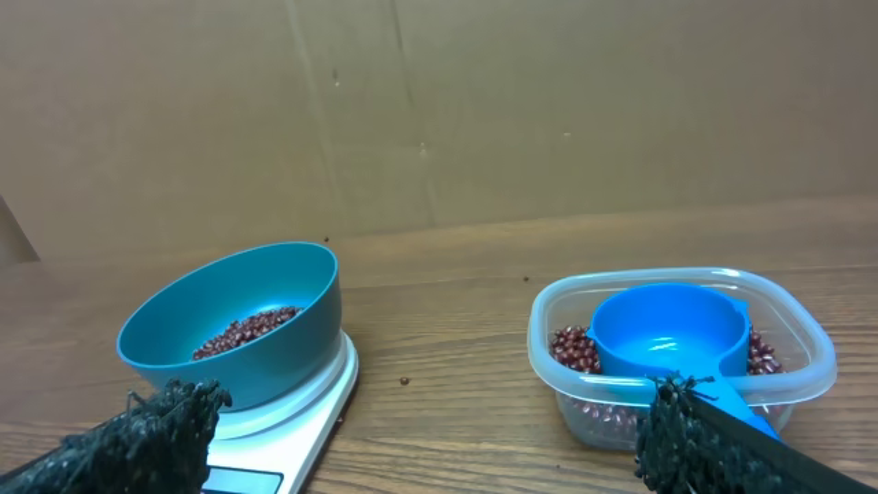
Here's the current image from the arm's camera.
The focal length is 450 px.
[INFO] the blue scoop at (668, 328) distance from fingertips: 26.7 cm
[INFO] side shift to align with the bowl at (279, 275): 15.1 cm left
[INFO] L/R of the scale at (272, 437) w.r.t. gripper: Left
[INFO] Up/down to aim the gripper at the scale at (272, 437) (camera frame): Down
[INFO] the bowl at (279, 275) distance along gripper axis: 30.2 cm
